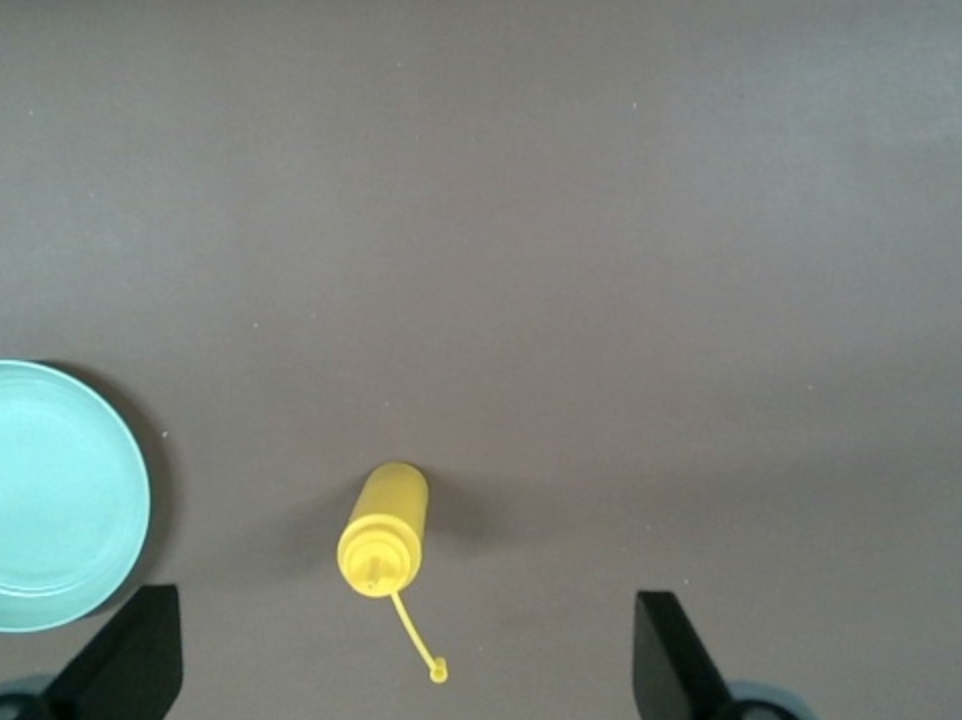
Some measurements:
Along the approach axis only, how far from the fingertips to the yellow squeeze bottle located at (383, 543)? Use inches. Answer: It's 10.2 in.
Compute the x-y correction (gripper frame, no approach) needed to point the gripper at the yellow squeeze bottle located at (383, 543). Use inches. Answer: Move the gripper 1.3 in to the left and 3.6 in down.
